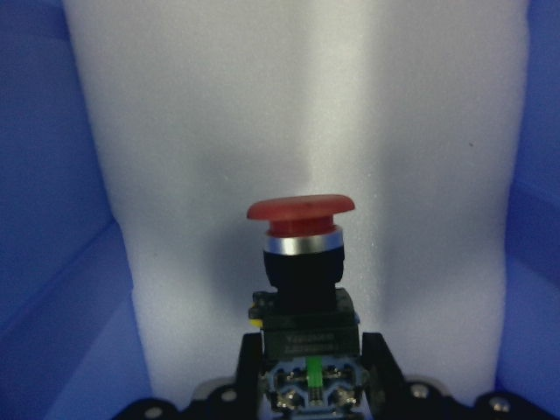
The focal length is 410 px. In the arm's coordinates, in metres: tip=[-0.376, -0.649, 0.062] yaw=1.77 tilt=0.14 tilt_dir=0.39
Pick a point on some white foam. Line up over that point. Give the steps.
White foam: pixel (226, 105)
Going straight down, the gripper lands at: (311, 356)
Error right in the image ≈ -0.031 m
Error up in the image ≈ 0.096 m
Image right, in the arm's axes = (cos(yaw), sin(yaw)) = (cos(1.77), sin(1.77)) = (-0.198, 0.980)
Image up, in the arm's axes = (-sin(yaw), cos(yaw)) = (-0.980, -0.198)
Move = error right · image right + error up · image up = -0.031 · (-0.198, 0.980) + 0.096 · (-0.980, -0.198) = (-0.088, -0.049) m
New position = tip + move = (-0.376, -0.649) + (-0.088, -0.049) = (-0.464, -0.698) m
Length of the move = √((-0.088)² + (-0.049)²) = 0.101 m
Lined up to begin with (within 0.02 m)? 0.101 ≥ 0.02, so no
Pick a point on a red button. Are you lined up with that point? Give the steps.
Red button: pixel (304, 214)
Going straight down, the gripper lands at: (311, 356)
Error right in the image ≈ -0.002 m
Error up in the image ≈ 0.059 m
Image right, in the arm's axes = (cos(yaw), sin(yaw)) = (cos(1.77), sin(1.77)) = (-0.198, 0.980)
Image up, in the arm's axes = (-sin(yaw), cos(yaw)) = (-0.980, -0.198)
Move = error right · image right + error up · image up = -0.002 · (-0.198, 0.980) + 0.059 · (-0.980, -0.198) = (-0.057, -0.014) m
New position = tip + move = (-0.376, -0.649) + (-0.057, -0.014) = (-0.433, -0.663) m
Length of the move = √((-0.057)² + (-0.014)²) = 0.059 m
Lined up (within 0.02 m)? 0.059 ≥ 0.02, so no
